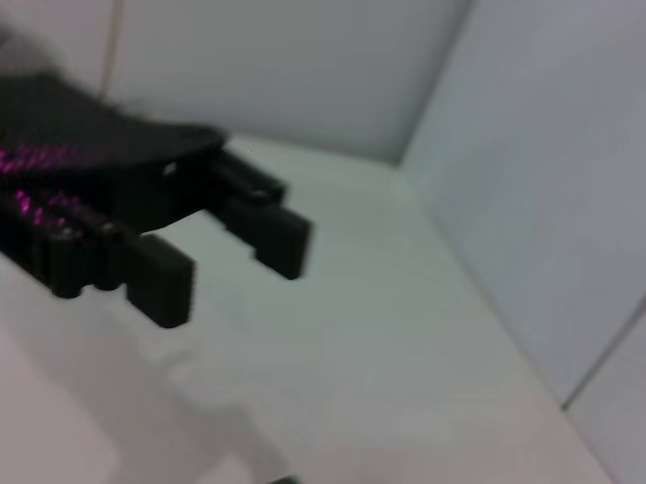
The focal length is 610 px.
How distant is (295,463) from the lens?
0.408 meters

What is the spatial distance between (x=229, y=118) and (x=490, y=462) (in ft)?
1.546

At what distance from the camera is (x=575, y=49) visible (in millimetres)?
552

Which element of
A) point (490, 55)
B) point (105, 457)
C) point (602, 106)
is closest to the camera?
point (105, 457)

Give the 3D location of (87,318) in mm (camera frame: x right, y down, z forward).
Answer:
(-176, 54, 446)

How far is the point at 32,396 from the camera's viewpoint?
38.2 centimetres

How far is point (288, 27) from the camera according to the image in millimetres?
666

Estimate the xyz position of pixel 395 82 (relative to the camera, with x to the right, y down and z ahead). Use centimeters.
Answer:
(8.0, -19.9, 75.4)

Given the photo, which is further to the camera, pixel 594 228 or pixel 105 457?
pixel 594 228

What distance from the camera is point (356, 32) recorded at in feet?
2.275

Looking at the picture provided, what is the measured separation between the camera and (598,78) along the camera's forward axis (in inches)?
20.80

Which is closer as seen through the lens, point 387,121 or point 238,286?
point 238,286

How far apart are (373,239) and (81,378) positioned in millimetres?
356

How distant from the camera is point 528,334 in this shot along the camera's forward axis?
0.599m

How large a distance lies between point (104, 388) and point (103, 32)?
1.248 ft

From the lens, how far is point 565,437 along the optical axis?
0.525 metres

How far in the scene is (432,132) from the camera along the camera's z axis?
754mm

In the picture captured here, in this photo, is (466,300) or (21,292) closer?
(21,292)

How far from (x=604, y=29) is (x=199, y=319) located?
416 mm

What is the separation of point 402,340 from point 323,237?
5.84 inches

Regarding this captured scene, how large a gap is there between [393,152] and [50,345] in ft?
1.750

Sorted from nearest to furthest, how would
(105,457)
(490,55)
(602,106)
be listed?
1. (105,457)
2. (602,106)
3. (490,55)

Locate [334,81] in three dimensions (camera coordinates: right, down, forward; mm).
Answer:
(6, -194, 729)
